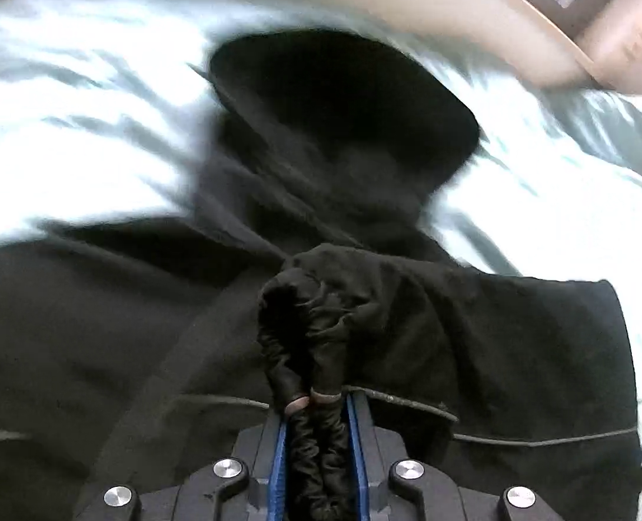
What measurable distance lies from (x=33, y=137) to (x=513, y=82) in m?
0.712

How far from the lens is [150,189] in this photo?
25.1 centimetres

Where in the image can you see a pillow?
[625, 137]

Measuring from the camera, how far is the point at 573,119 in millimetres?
592

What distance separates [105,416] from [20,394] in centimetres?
5.2

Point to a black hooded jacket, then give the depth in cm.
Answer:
(36, 348), 15.0 cm

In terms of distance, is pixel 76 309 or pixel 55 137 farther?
pixel 55 137

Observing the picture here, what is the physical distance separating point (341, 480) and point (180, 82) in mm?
364

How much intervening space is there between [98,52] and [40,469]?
0.380m

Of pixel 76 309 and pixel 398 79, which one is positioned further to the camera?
pixel 398 79

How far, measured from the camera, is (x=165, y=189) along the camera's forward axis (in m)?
0.256

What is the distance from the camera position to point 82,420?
0.145 m

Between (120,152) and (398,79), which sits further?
(398,79)

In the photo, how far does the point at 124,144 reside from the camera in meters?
0.260

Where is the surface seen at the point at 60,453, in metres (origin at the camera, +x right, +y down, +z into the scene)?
(-0.133, 0.092, 0.131)

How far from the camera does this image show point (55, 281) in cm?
17.2

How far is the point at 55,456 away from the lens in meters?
0.128

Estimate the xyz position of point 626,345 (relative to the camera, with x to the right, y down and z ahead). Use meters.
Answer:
(0.260, 0.063, 0.224)

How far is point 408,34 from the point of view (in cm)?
55.3
